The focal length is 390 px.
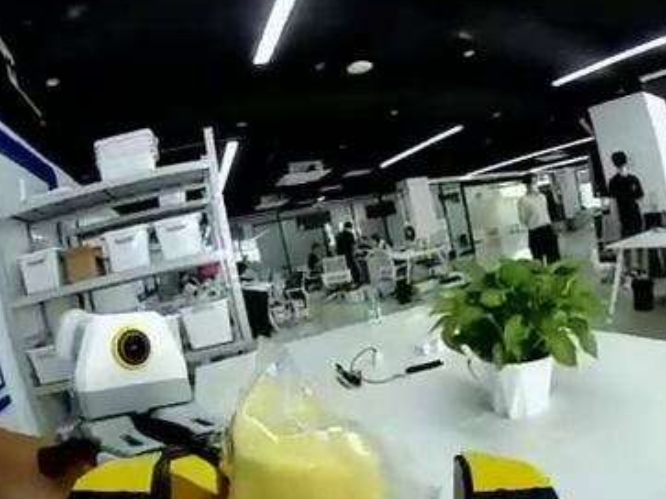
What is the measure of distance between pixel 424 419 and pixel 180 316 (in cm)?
165.8

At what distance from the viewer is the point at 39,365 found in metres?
1.77

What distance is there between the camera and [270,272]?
5669 mm

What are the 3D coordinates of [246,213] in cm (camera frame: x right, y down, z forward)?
(-127.2, -54.5, 565.2)

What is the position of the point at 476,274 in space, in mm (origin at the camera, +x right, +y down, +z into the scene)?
(280, 44, 721)

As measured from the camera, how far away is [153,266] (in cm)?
204.9

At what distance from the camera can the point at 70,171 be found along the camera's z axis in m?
3.58

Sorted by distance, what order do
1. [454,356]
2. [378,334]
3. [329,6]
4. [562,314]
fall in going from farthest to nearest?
[329,6]
[378,334]
[454,356]
[562,314]

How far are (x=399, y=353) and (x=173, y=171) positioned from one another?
1655 millimetres

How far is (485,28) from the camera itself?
2.78 metres

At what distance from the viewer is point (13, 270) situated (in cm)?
191.0

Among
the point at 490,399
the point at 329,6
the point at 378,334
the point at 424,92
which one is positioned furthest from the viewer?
the point at 424,92

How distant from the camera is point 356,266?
5.87 meters

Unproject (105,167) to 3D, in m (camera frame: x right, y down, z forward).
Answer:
(-1.473, -0.574, 2.192)

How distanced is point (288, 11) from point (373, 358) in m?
2.17

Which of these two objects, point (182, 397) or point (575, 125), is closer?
point (182, 397)

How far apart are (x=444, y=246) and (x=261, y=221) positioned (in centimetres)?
273.1

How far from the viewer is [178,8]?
200.2cm

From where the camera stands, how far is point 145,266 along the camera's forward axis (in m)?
2.04

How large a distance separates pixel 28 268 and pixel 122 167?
890 millimetres

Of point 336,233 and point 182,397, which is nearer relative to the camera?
point 182,397

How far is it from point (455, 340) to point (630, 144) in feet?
16.46

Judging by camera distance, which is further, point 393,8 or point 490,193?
point 490,193
